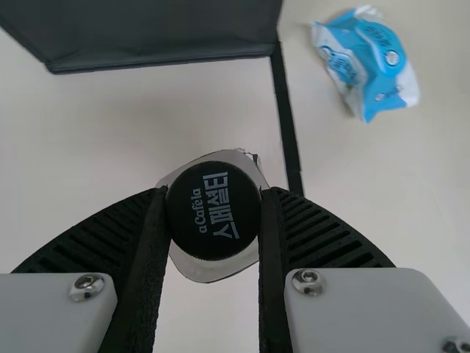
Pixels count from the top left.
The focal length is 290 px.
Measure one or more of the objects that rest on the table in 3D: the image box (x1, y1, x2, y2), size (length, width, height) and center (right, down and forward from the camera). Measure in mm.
1. blue wet wipes pack: [312, 5, 420, 123], [137, 88, 68], [157, -138, 341] mm

